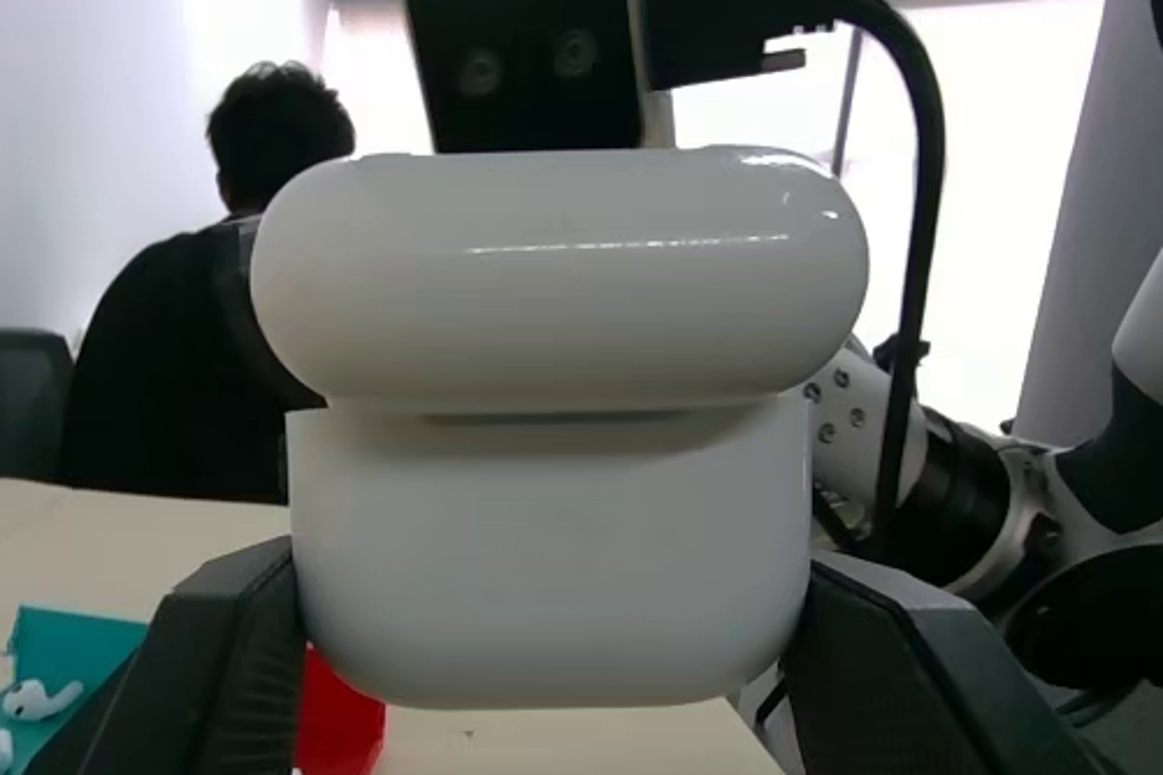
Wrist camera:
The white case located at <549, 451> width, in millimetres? about 50mm
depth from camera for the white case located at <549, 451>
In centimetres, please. about 8.4cm
